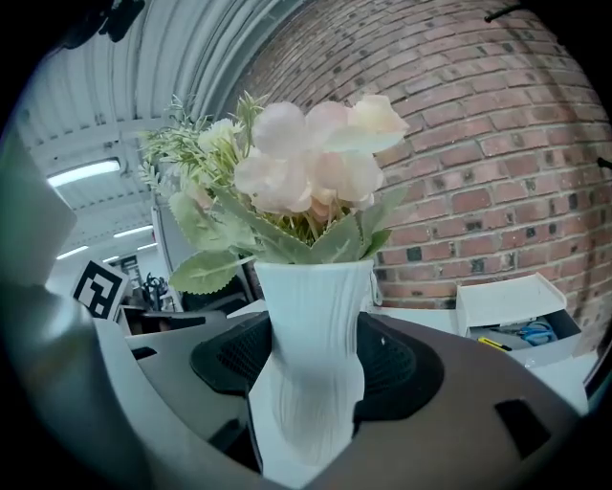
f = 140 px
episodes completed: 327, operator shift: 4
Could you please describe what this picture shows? A gripper's dark fingers are on either side of a white ribbed vase of pale pink flowers and green leaves, with a brick wall and an open box behind.
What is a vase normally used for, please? It is normally used for holding and displaying flowers.
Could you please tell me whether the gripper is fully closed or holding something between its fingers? Holding something between its fingers
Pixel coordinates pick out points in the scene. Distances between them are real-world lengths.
Now find how far point (x=423, y=320) is from point (x=318, y=343). 418 millimeters
Estimate the real-world distance between the white ribbed vase located at (x=314, y=306) and point (x=363, y=355). 49 millimeters
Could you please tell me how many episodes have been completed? 327 episodes
